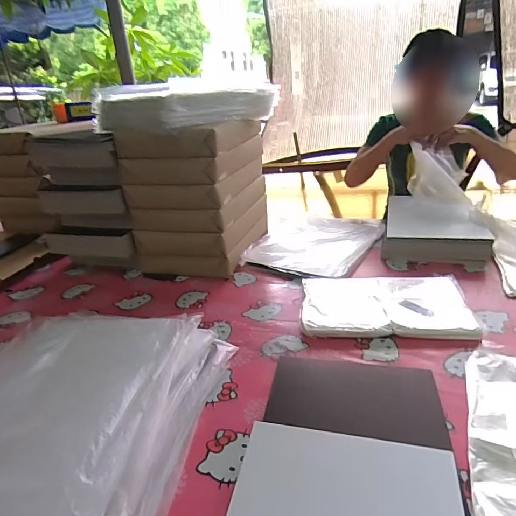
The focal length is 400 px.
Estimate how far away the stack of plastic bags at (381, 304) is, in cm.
83.0
